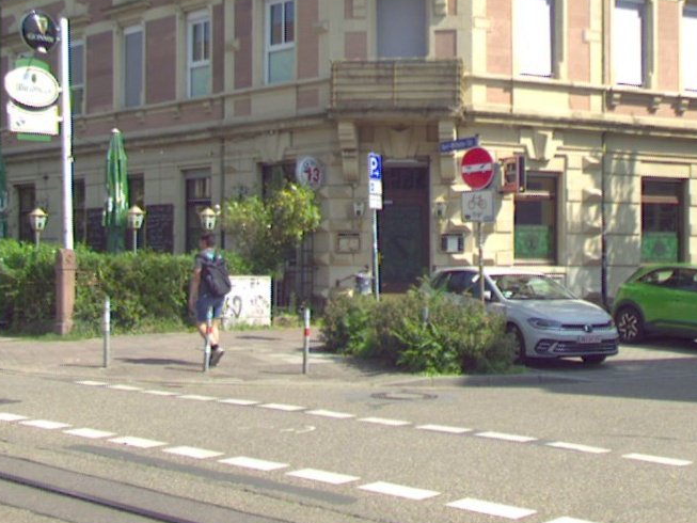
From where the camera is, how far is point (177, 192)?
25861 mm

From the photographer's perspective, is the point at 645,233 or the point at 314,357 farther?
the point at 645,233

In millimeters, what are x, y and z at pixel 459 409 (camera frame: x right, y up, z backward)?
(1163, -1507, -11196)

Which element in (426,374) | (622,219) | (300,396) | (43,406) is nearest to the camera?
(43,406)

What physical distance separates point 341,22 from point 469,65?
111 inches

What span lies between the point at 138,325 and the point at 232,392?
699 centimetres

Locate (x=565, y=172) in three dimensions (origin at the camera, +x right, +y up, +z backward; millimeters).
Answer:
(4673, 1861, -22822)

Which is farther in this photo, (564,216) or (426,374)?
(564,216)

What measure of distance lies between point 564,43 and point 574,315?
9.10 metres

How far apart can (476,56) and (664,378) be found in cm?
900

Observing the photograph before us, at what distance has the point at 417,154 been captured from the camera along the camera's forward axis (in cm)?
2194

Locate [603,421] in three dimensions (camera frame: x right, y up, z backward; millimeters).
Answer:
(2478, -1509, -10376)

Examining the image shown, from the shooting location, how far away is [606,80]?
2347cm

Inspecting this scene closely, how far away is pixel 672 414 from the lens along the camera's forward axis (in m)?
10.7

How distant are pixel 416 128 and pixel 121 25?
31.8ft

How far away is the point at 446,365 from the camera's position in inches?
556

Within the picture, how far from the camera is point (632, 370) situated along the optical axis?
1584 centimetres

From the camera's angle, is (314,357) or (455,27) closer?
(314,357)

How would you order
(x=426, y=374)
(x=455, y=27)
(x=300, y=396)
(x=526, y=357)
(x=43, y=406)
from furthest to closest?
(x=455, y=27), (x=526, y=357), (x=426, y=374), (x=300, y=396), (x=43, y=406)

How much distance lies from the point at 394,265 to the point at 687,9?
9.45 m

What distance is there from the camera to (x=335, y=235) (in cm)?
2218

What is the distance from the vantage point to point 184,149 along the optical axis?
25.6 m

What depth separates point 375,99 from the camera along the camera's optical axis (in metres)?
21.0
